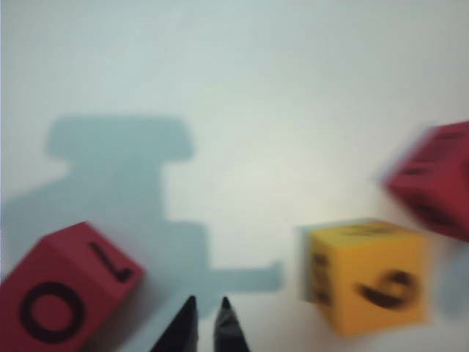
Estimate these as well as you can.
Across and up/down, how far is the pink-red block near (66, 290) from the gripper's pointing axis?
It's 7.6 cm to the left and 4.8 cm down.
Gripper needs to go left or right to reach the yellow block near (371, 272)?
Easy: right.
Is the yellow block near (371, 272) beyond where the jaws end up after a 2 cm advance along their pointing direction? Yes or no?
Yes.
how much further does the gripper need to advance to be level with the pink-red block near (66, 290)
That'd be 5.1 cm.
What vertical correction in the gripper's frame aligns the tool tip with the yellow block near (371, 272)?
For the arm to point straight at the yellow block near (371, 272), its up/down shift in the gripper frame is 4.4 cm down.
